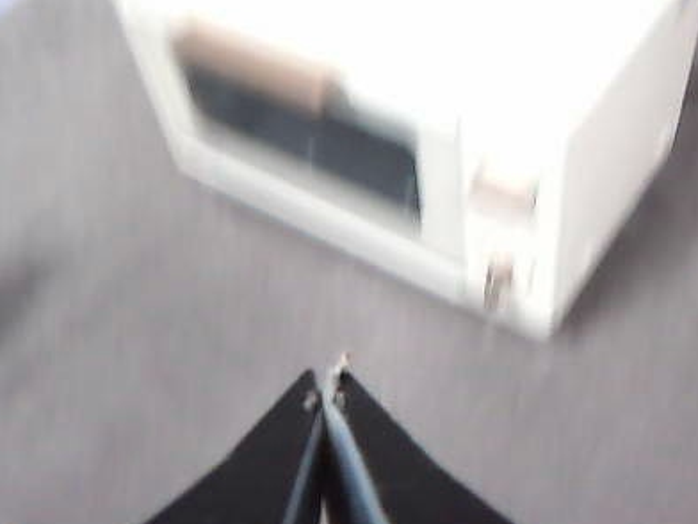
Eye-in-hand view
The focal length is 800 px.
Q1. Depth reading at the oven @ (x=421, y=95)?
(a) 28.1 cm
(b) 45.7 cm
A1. (b) 45.7 cm

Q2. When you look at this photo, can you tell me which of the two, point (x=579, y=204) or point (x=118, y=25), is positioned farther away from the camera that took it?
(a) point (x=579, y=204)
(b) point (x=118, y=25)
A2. (b) point (x=118, y=25)

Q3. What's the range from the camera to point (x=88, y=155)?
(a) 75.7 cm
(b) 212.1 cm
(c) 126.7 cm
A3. (a) 75.7 cm

